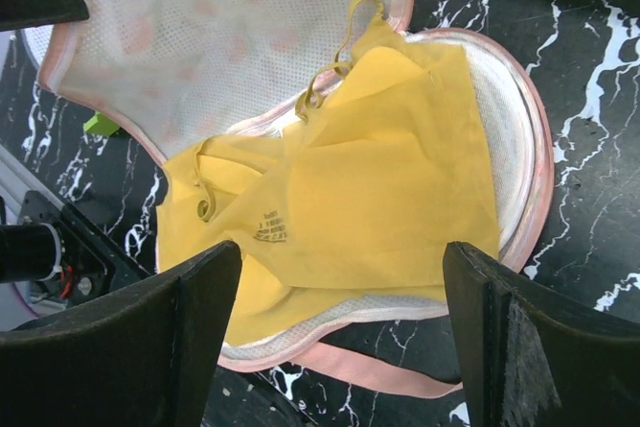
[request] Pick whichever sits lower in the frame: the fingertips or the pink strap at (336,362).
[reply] the pink strap at (336,362)
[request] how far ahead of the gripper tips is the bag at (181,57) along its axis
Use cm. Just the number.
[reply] 20.4
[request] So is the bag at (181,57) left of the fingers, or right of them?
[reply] left
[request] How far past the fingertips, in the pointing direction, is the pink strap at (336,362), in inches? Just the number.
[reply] 0.7
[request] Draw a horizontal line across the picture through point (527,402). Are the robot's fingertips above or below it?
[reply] above
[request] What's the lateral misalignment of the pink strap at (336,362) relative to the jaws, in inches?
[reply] 0.4 left
